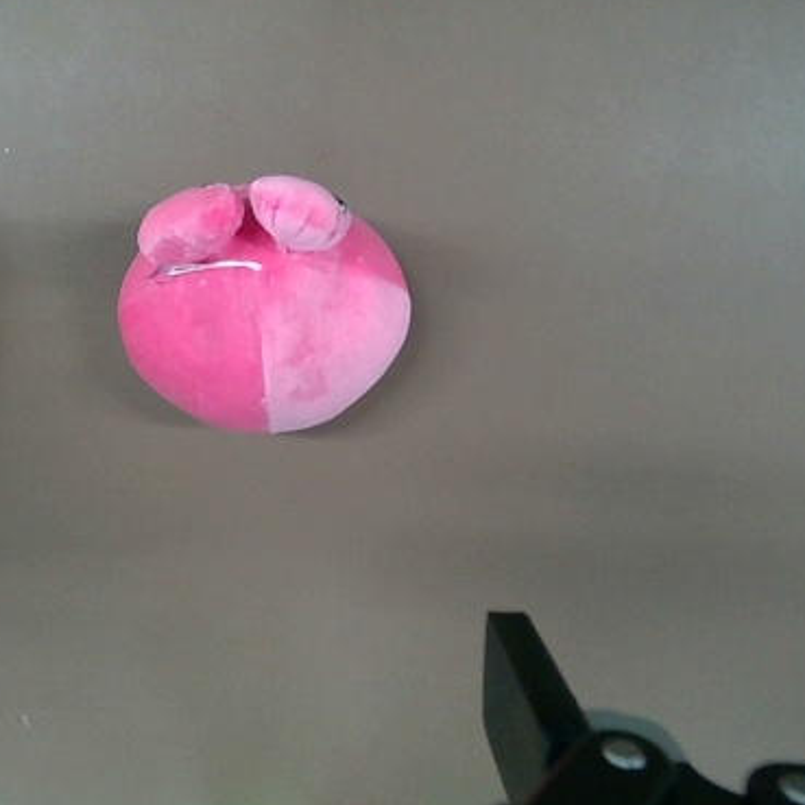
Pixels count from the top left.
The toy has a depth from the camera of 48 cm.
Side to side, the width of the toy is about 18 cm.
